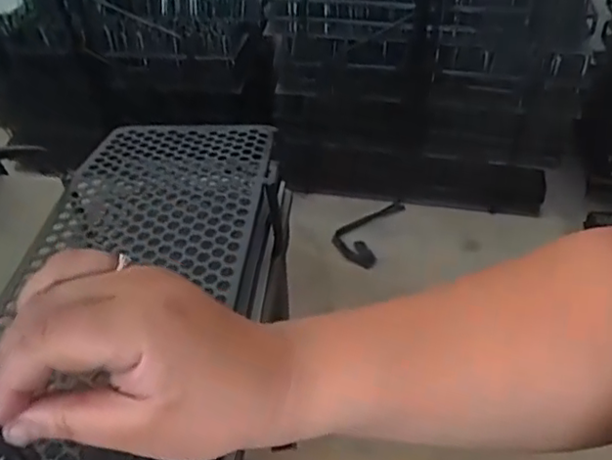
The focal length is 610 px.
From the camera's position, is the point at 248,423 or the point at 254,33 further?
the point at 254,33

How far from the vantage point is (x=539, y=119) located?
1182 mm

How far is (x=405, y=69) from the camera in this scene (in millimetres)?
1149

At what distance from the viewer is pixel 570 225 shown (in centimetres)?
126.4

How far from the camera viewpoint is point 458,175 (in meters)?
1.283

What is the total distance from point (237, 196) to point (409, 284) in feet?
2.685

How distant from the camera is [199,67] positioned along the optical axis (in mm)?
1180

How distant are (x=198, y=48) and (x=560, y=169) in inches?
29.69

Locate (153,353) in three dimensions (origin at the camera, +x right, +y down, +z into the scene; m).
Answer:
(-0.059, 0.048, 0.239)

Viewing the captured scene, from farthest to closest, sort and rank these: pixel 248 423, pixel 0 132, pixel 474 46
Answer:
pixel 0 132 → pixel 474 46 → pixel 248 423

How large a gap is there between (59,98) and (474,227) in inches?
35.95

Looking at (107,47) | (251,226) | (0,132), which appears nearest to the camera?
(251,226)

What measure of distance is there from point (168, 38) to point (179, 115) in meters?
0.162

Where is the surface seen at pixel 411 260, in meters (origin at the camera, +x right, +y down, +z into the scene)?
(0.210, 0.062, 1.226)

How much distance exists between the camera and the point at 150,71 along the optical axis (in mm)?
1214

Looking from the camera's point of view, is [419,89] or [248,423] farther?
[419,89]

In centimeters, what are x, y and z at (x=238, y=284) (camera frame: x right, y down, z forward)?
(-4.2, 3.4, 37.8)

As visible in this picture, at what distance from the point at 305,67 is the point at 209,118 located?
0.226 m

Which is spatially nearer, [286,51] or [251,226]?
[251,226]

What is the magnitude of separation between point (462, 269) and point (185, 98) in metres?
0.656

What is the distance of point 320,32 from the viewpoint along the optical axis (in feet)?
3.661

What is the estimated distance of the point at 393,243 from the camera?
49.01 inches

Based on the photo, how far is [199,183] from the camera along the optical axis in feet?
1.472
